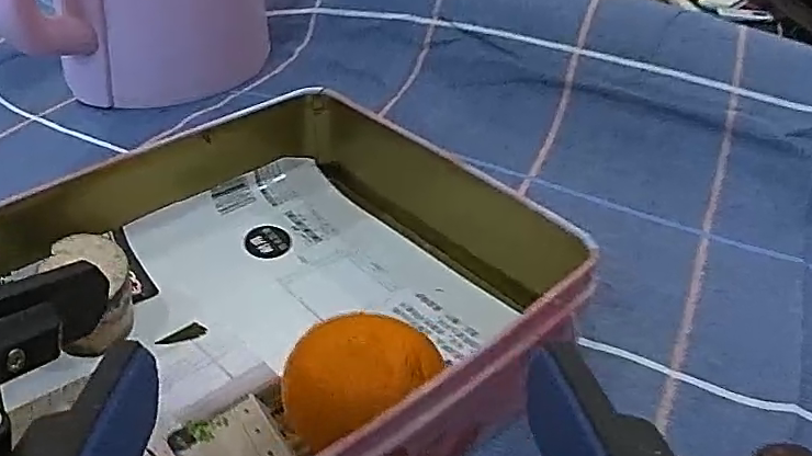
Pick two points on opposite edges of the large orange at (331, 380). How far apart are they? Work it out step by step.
Physical size: about 4.3 cm
Edge pixels: (285, 413), (411, 325)
Apparent size = sqrt((411 - 285)^2 + (413 - 325)^2) = 154 px
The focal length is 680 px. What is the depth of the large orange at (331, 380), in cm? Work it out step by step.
Depth = focal length * physical size / apparent size = 680 * 4.3 / 154 = 19.0 cm
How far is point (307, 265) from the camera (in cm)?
26.2
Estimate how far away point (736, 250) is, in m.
0.262
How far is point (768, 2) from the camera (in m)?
1.495
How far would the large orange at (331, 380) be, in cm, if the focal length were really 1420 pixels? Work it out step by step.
Depth = focal length * physical size / apparent size = 1420 * 4.3 / 154 = 39.6 cm
